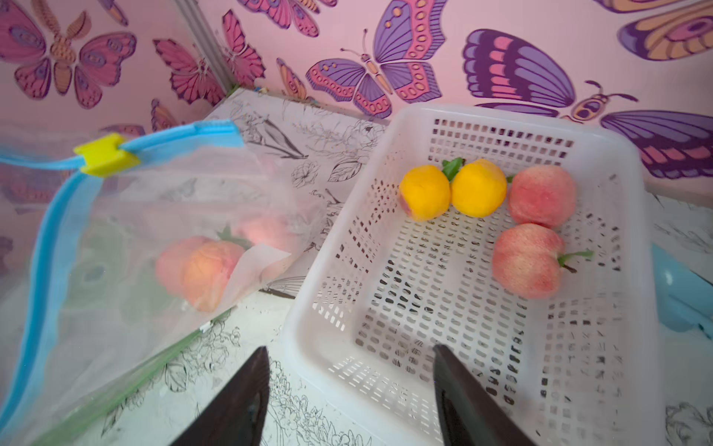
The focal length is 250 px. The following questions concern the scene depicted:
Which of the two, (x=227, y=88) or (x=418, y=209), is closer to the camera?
(x=418, y=209)

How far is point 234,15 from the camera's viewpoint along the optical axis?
0.554m

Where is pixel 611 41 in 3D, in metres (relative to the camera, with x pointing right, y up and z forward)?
(0.303, 0.192, 0.291)

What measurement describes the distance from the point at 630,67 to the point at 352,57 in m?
0.393

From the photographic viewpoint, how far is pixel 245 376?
78mm

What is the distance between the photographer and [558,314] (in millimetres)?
267

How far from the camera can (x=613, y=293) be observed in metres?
0.216

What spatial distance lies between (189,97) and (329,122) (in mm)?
417

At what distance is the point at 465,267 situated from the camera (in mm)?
330

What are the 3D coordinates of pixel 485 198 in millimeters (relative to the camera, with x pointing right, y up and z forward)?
(169, 24, 313)

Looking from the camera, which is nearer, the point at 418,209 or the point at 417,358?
the point at 417,358

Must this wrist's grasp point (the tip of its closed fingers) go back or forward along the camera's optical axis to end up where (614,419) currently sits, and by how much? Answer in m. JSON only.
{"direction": "forward", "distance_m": 0.082}

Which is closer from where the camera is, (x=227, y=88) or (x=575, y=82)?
(x=575, y=82)

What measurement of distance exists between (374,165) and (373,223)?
0.229 ft

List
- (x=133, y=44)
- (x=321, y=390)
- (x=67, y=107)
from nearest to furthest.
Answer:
1. (x=321, y=390)
2. (x=67, y=107)
3. (x=133, y=44)

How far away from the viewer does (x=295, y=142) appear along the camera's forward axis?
0.526 m

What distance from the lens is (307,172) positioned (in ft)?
1.556

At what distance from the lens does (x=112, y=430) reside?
306mm

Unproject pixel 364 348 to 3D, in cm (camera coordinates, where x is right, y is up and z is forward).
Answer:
(1.7, -14.5, 30.2)

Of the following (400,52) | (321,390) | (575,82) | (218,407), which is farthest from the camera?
(400,52)

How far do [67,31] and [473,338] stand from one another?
81.2 centimetres

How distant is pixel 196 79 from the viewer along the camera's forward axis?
0.667 meters

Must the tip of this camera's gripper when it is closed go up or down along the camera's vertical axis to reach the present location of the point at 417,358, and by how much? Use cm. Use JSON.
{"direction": "down", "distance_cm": 9.8}

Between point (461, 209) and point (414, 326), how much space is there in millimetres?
154

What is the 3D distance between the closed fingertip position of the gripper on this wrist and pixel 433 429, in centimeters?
15.1

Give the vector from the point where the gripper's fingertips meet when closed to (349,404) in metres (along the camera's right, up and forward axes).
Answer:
(-0.001, -0.080, 0.094)

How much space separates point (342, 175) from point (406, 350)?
0.933ft
